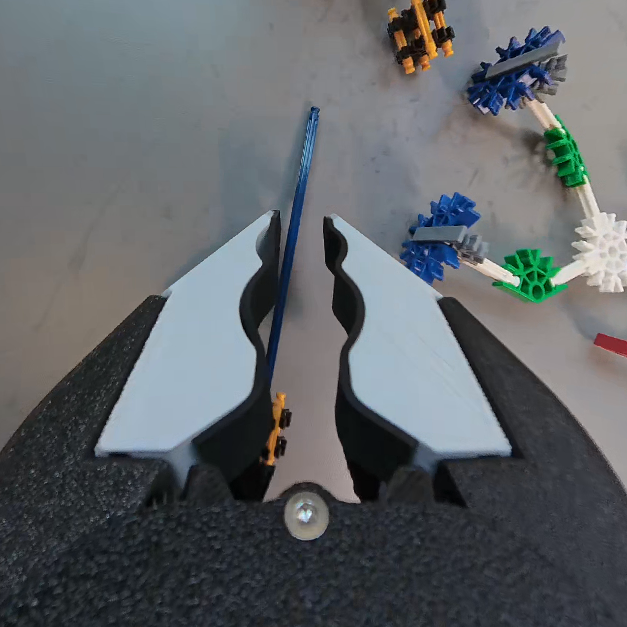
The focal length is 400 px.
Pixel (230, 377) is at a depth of 3.1 inches.
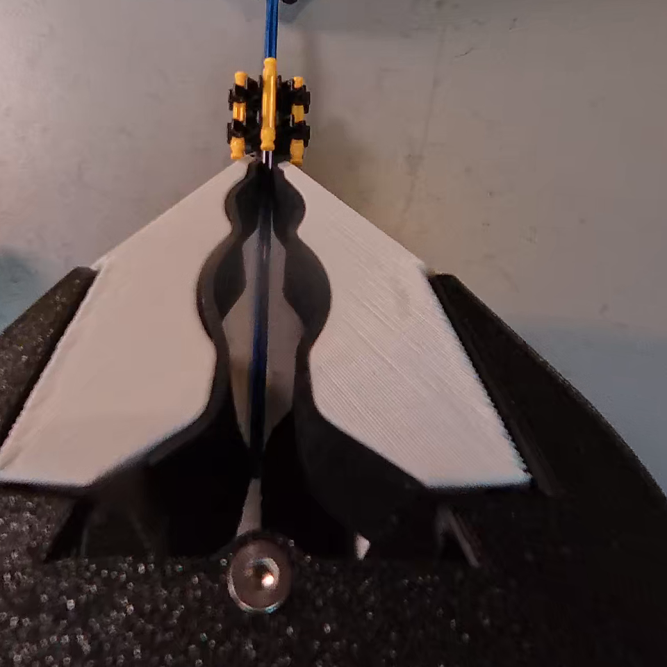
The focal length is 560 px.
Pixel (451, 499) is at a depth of 2.7 inches.
